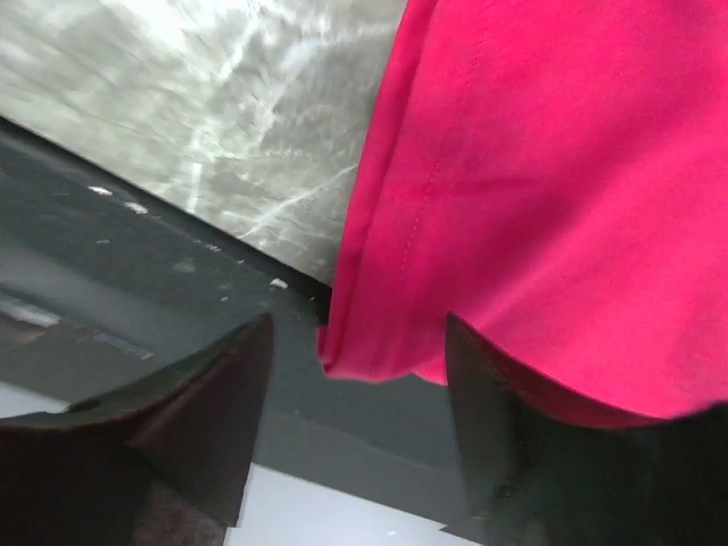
The magenta cloth near (539, 198) is located 7.1 centimetres from the end effector's fingertips.
